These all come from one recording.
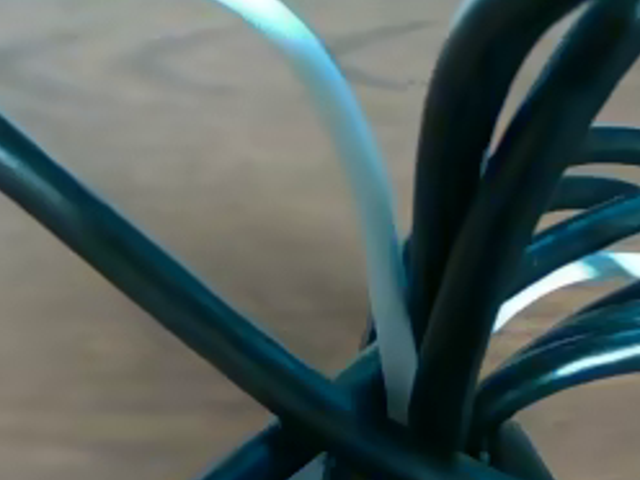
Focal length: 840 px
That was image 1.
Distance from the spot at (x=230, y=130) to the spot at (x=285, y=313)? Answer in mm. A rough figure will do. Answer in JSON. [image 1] {"estimate_mm": 129}
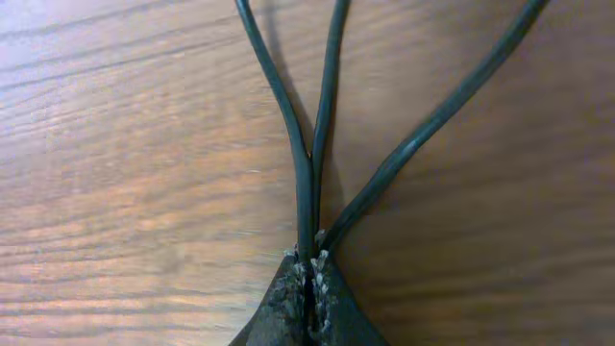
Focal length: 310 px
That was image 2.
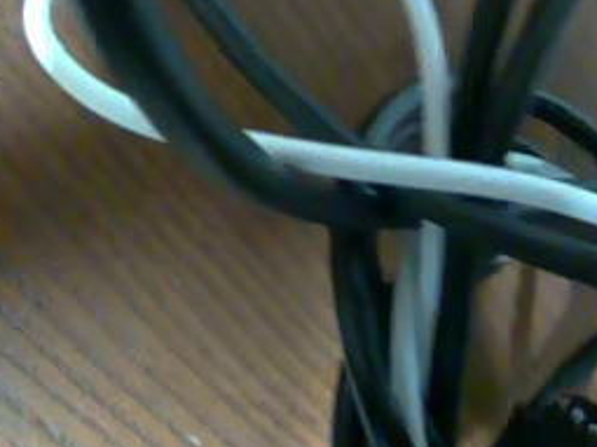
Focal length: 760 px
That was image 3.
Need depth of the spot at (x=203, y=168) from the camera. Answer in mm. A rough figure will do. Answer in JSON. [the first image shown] {"estimate_mm": 485}
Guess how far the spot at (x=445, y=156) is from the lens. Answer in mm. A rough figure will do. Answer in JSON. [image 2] {"estimate_mm": 97}
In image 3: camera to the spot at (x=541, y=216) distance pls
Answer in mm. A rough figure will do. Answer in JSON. {"estimate_mm": 98}
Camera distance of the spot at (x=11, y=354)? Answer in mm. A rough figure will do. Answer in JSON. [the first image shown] {"estimate_mm": 411}
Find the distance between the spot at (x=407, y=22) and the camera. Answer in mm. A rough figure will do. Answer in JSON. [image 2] {"estimate_mm": 111}
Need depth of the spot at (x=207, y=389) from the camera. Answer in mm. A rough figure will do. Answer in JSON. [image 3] {"estimate_mm": 132}
